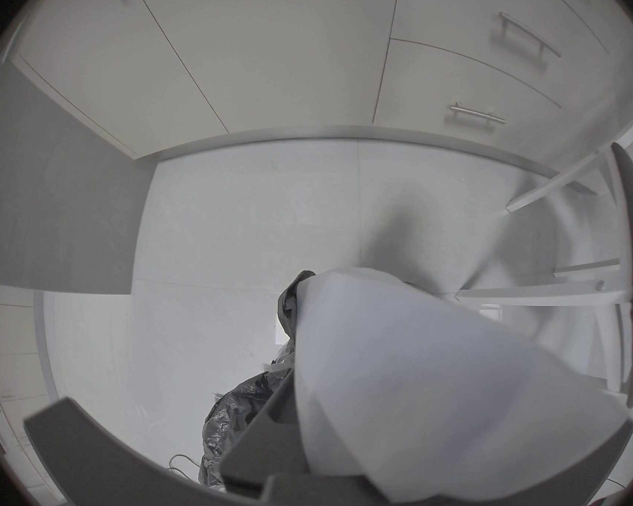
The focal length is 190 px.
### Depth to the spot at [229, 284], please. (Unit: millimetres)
491 mm.

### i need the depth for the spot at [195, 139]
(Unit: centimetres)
45.1 cm.

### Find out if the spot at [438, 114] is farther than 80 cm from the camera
No.

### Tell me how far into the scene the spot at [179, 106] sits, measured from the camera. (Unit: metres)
0.323 m.

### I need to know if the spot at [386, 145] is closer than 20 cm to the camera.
No.

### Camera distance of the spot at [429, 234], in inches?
18.3 in.

